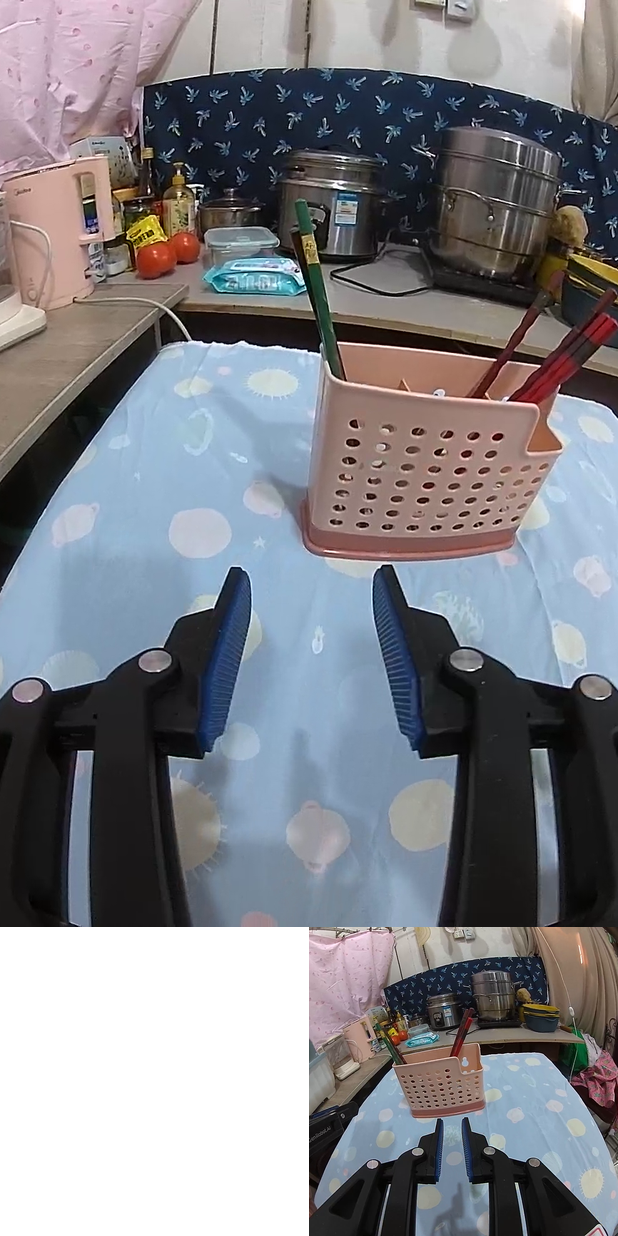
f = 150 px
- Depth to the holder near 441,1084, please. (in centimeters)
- 30.4 centimeters.
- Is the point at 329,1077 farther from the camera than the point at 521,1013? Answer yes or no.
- No.
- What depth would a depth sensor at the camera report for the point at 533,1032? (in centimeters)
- 73.9 centimeters.
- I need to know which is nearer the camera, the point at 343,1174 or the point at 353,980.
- The point at 343,1174.
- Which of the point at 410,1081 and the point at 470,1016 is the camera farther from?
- The point at 410,1081.
